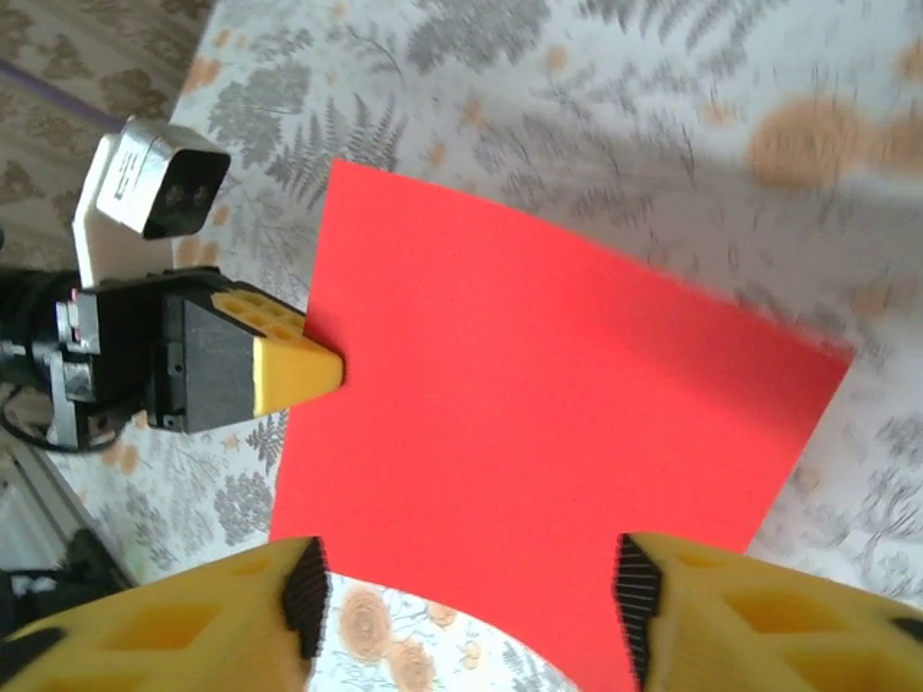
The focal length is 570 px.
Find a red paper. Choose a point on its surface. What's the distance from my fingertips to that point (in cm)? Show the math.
Where the fingertips would meet: at (472, 560), depth ≈ 9.3 cm
Red paper: at (545, 400), depth ≈ 22.4 cm
Forward = object depth - fingertip depth = 22.4 - 9.3 = 13.1 cm
Right of the fingertips ≈ 3.1 cm
Down from the fingertips ≈ -1.4 cm
Total distance = √(forward² + right² + down²) = √(13.1² + 3.1² + (-1.4)²) = 13.5 cm
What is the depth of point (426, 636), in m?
0.306
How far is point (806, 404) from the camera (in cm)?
18.4
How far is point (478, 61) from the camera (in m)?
0.375
